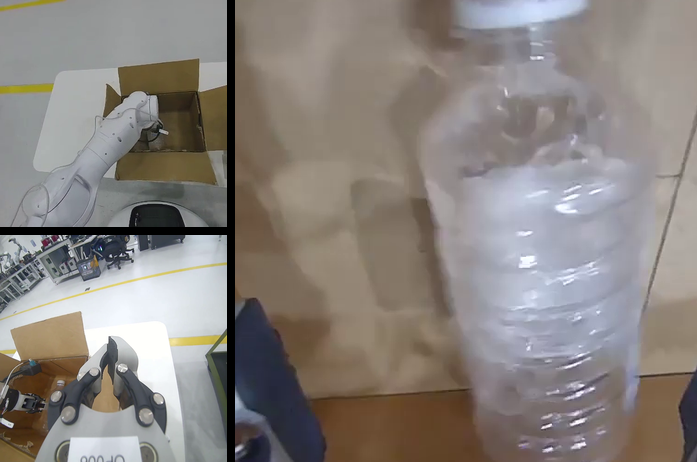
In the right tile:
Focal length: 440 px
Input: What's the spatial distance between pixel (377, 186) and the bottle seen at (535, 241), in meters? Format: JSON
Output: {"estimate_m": 0.072}
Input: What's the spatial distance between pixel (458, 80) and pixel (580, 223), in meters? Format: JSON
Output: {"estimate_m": 0.063}
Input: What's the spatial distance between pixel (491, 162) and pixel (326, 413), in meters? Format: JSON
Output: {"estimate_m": 0.158}
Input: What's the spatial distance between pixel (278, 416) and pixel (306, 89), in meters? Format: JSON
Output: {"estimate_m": 0.100}
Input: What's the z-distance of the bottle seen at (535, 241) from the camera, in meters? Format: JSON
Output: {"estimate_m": 0.115}
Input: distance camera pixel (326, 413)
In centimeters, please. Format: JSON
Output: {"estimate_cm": 20.6}
